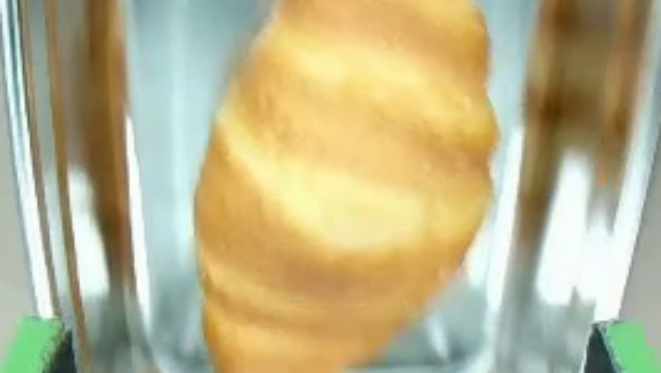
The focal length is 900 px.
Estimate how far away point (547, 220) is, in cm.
22.2
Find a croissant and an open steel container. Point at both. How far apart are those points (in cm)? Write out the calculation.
Croissant: at (346, 155), depth ≈ 18.2 cm
Open steel container: at (68, 220), depth ≈ 19.2 cm
Gap in the image plane ≈ 6.3 cm
Depth gap = 19.2 - 18.2 = 1.0 cm
Total distance = sqrt(gap in the image plane^2 + depth gap^2) = sqrt(6.3^2 + 1.0^2) = 6.4 cm
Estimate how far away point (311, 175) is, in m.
0.183
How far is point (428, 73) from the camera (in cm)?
18.2
